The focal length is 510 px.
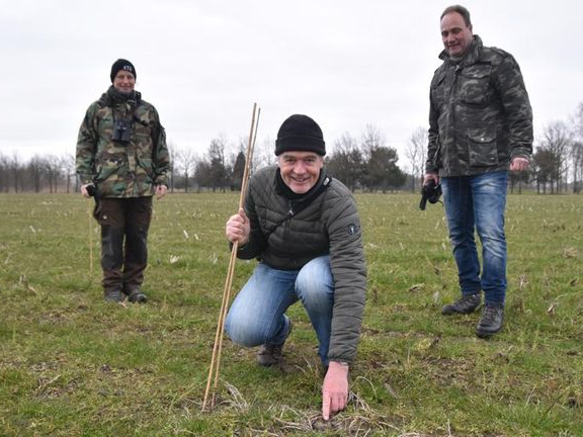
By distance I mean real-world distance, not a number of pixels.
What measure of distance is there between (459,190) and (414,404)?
243 cm

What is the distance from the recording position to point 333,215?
334cm

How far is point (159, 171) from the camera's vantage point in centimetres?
618

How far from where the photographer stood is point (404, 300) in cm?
557

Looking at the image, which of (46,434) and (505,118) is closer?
(46,434)

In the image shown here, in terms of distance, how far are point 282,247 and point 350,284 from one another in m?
0.69

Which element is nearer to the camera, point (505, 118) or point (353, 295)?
point (353, 295)

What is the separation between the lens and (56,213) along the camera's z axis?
1918 centimetres

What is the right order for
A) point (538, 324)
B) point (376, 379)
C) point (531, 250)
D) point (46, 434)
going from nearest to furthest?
point (46, 434)
point (376, 379)
point (538, 324)
point (531, 250)

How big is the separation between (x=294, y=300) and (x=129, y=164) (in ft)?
9.68

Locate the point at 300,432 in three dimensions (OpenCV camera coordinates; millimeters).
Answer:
(48, 1154, 2746)

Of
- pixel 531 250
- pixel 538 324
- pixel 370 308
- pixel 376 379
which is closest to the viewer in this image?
pixel 376 379

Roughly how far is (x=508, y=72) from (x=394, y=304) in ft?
8.40

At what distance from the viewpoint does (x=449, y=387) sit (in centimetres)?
327

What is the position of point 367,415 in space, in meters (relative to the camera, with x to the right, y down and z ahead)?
(0.43, 1.12, 2.87)

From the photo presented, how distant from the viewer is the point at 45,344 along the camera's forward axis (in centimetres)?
418

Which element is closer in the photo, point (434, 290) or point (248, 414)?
point (248, 414)

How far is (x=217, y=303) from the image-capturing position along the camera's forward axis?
18.3 ft

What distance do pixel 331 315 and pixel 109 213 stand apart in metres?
3.34

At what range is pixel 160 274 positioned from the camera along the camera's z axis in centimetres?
725

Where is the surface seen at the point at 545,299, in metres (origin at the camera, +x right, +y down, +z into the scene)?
(2.75, 0.88, 5.41)

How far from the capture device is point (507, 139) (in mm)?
4577

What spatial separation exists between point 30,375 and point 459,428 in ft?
9.14
